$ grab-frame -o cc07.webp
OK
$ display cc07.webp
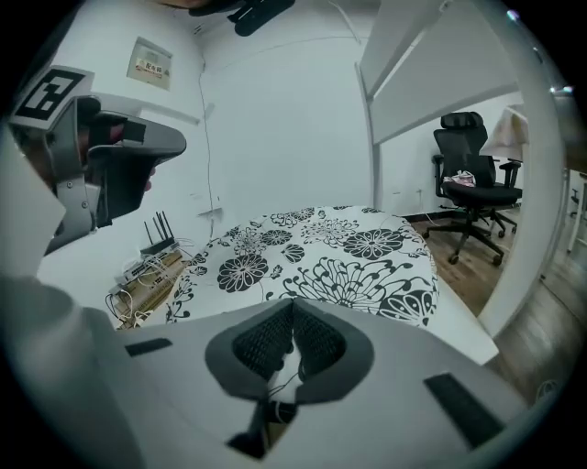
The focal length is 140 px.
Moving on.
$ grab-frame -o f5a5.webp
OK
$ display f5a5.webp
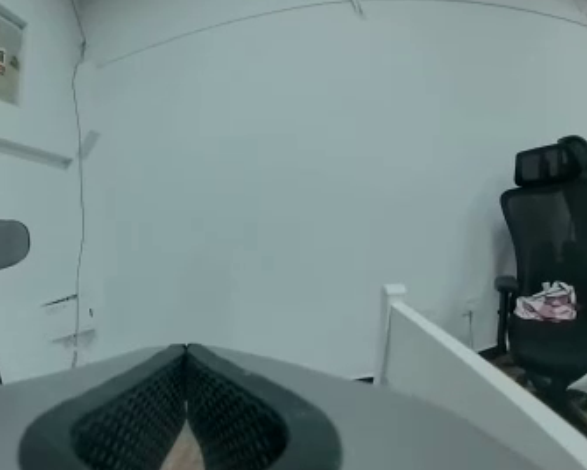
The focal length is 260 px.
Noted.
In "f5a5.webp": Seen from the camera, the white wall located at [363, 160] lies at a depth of 129.8 centimeters.
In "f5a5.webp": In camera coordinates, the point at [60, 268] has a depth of 95.9 centimeters.
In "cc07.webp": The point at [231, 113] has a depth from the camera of 104.3 centimeters.
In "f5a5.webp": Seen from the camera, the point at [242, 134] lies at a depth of 123.3 centimeters.
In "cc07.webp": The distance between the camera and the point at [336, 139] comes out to 103.7 centimeters.
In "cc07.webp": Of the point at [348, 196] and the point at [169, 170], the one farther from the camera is the point at [348, 196].
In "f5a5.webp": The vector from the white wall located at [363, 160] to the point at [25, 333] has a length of 172.9 centimeters.
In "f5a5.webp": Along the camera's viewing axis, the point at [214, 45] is 118.3 centimeters out.
